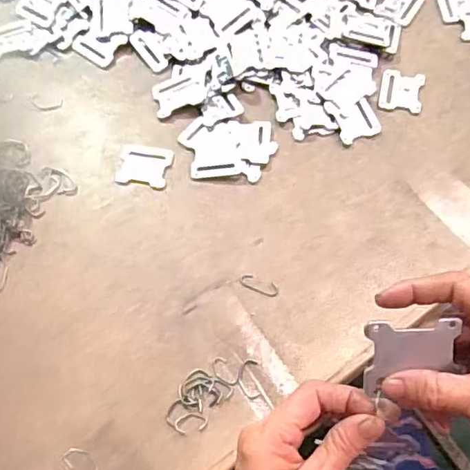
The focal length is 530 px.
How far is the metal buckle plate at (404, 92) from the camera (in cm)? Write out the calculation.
Opposite edges: (377, 97), (422, 104)
Real size ≈ 4.8 cm
Apparent size = sqrt((422 - 377)^2 + (104 - 97)^2) = 46 px
Depth = focal length * real size / apparent size = 530 * 4.8 / 46 = 55.3 cm
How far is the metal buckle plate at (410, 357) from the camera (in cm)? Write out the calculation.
Opposite edges: (364, 331), (461, 331)
Real size ≈ 5.1 cm
Apparent size = 461 - 364 = 97 px
Depth = focal length * real size / apparent size = 530 * 5.1 / 97 = 27.9 cm
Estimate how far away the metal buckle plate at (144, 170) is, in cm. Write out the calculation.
Opposite edges: (119, 157), (172, 164)
Real size ≈ 5.3 cm
Apparent size = sqrt((172 - 119)^2 + (164 - 157)^2) = 53 px
Depth = focal length * real size / apparent size = 530 * 5.3 / 53 = 53.0 cm
